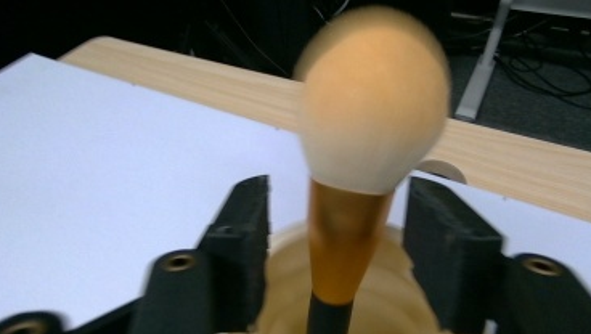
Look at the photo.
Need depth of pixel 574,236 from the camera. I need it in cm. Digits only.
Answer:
22.7
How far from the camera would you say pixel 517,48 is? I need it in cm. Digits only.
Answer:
150.8
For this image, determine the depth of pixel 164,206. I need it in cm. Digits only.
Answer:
28.5
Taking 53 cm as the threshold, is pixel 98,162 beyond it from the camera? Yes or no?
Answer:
No.
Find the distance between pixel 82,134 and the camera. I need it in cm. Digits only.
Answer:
36.0
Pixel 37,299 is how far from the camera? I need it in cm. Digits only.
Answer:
24.3
